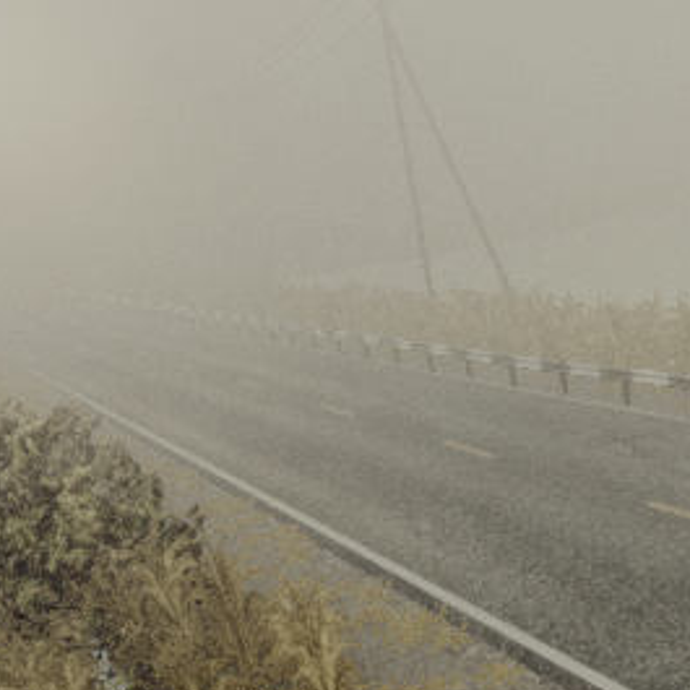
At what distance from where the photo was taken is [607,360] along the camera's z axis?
2094 cm

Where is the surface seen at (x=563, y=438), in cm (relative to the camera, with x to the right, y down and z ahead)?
(434, 184, 1611)

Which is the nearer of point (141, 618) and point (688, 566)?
point (688, 566)

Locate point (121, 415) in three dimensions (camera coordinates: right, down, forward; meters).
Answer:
(-6.47, 2.33, 27.15)

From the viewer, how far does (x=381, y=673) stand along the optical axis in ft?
32.9

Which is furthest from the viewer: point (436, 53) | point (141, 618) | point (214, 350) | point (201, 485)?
point (436, 53)

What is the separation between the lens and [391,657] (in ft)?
33.8

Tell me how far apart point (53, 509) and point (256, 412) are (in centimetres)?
1234

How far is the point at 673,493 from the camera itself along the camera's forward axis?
488 inches

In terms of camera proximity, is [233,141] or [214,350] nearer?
[214,350]

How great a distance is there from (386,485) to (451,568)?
4.04m

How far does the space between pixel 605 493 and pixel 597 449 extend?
2218 mm

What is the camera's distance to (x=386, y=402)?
71.3ft

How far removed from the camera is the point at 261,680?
8749 mm

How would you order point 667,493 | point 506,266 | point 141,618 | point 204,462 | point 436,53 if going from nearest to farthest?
1. point 141,618
2. point 667,493
3. point 204,462
4. point 506,266
5. point 436,53

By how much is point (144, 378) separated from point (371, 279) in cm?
2701

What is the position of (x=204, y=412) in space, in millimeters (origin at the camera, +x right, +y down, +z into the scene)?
(-3766, 2059, 24894)

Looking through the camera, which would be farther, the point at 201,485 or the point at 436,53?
the point at 436,53
